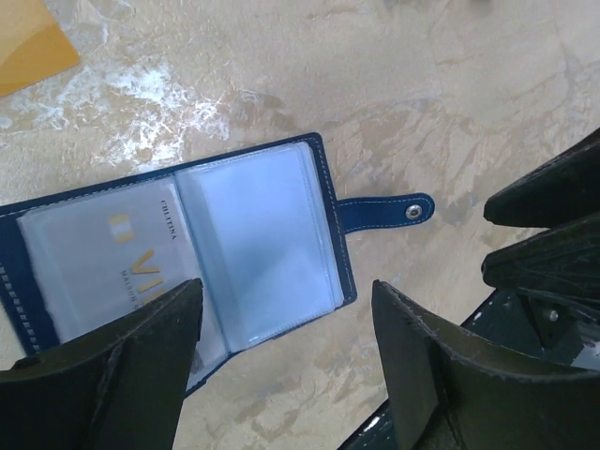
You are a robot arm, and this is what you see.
After a horizontal mirror of the image, is the wallet at (x=250, y=220) found to the right or left of the gold card at (x=36, y=51)? Answer in JSON.
=> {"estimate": "left"}
Counting the gold card at (x=36, y=51) and the wallet at (x=250, y=220), how many lie further left in the image than the wallet at (x=250, y=220): one or none? Answer in JSON.
=> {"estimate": "one"}
When handing tools across in bottom-to-top image order, which of the wallet at (x=250, y=220) or the gold card at (x=36, y=51) passes over first? Answer in JSON.
=> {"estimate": "the wallet"}
